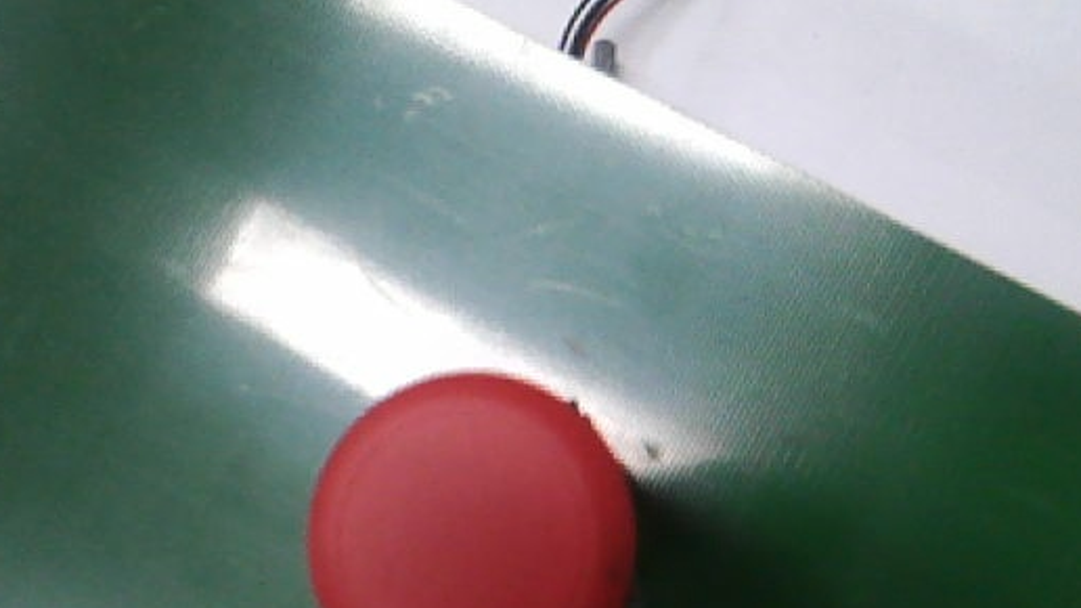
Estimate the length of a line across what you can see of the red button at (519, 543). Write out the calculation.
True size ≈ 3.8 cm
Edges: (309, 543), (633, 543)
Size in the image = 633 - 309 = 324 px
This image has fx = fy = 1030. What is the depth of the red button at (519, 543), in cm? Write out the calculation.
Distance = focal length * true size / size in the image = 1030 * 3.8 / 324 = 12.1 cm
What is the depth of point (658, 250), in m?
0.191
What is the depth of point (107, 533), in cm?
19.8
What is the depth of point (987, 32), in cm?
26.1
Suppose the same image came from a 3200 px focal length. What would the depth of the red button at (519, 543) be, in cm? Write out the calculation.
Distance = focal length * true size / size in the image = 3200 * 3.8 / 324 = 37.5 cm
